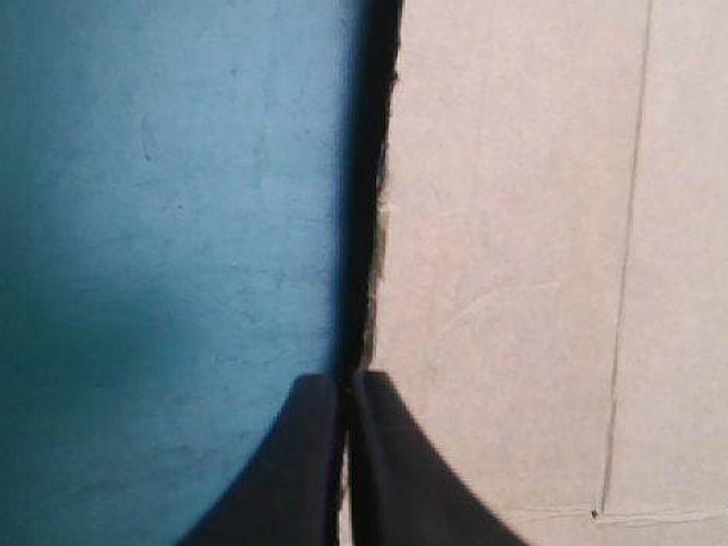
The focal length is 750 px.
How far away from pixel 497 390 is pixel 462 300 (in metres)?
0.032

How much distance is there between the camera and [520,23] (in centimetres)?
24.5

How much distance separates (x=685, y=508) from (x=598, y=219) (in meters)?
0.109

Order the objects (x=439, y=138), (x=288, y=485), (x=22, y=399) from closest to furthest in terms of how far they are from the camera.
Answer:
(x=288, y=485)
(x=22, y=399)
(x=439, y=138)

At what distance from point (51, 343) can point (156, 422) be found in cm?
3.5

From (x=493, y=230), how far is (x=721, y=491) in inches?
5.28

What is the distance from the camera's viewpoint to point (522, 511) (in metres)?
0.252

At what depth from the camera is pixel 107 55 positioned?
0.196 m

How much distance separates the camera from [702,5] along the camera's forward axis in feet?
0.901

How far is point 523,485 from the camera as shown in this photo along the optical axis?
25.2 cm

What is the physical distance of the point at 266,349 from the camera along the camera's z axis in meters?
0.215

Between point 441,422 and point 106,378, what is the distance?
101 millimetres

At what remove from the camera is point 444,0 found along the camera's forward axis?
9.21 inches

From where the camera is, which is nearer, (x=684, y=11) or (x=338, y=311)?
(x=338, y=311)

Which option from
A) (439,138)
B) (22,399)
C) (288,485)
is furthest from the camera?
(439,138)

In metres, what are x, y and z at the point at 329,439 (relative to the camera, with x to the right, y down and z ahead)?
(-0.004, 0.021, 0.097)

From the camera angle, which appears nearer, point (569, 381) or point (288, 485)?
point (288, 485)

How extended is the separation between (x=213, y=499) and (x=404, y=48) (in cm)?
14.3

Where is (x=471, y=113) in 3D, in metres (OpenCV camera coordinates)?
(0.034, -0.051, 0.239)

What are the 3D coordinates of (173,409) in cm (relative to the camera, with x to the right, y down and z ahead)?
(-5.1, 3.7, 20.6)

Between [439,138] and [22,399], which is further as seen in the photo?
[439,138]

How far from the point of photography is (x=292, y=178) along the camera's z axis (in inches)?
8.52

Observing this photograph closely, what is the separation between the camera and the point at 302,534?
0.075 m
